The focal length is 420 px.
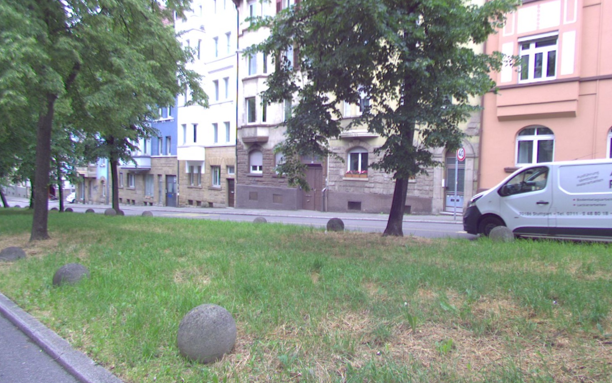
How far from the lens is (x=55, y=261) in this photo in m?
8.12

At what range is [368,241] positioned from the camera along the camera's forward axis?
826 cm

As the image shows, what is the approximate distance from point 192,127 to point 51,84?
25440 millimetres

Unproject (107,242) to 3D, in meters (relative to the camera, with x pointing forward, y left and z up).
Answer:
(10.29, 4.73, -1.19)

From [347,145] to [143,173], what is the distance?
25.9m

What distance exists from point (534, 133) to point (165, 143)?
98.9 ft

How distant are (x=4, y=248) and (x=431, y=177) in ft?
34.8

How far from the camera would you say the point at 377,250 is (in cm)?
719

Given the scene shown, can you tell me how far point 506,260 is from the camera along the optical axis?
240 inches

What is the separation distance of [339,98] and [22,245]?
8724 millimetres

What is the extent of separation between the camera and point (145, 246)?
9.65 m

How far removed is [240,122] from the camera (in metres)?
30.0

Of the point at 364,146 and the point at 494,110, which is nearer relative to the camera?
the point at 494,110

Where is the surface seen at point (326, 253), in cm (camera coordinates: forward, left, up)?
(748, -38, -108)

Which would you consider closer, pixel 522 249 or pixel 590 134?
pixel 522 249

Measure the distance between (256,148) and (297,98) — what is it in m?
20.2

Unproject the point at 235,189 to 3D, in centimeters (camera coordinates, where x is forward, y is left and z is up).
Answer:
(3054, 506, 14)

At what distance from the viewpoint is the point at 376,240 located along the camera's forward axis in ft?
27.7

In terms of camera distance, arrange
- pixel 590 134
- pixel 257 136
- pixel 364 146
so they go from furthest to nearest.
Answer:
pixel 257 136 → pixel 364 146 → pixel 590 134

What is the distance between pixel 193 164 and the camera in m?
34.7

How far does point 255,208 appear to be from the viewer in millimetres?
28690

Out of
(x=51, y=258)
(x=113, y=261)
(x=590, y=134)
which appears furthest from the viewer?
(x=590, y=134)

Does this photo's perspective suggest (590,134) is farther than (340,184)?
No
